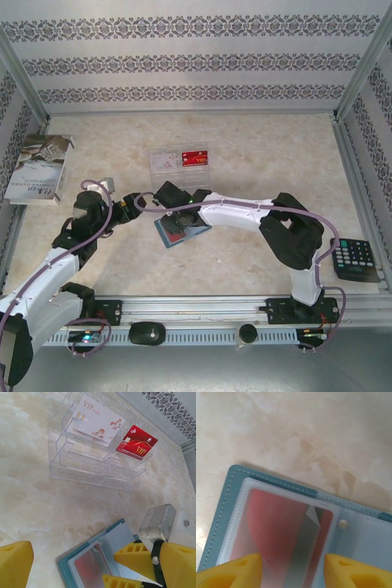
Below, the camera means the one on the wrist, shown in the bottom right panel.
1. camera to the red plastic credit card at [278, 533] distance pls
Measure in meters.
That's 0.113 m.
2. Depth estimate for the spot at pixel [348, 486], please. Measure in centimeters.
Close to 12.5 cm.
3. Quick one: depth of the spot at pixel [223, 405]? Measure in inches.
Maybe 4.9 in.
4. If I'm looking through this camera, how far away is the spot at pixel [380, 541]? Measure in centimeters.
The camera is 11.3 cm from the spot at pixel [380, 541].
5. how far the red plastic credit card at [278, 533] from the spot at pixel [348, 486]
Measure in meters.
approx 0.056 m
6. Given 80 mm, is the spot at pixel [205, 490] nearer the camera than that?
no
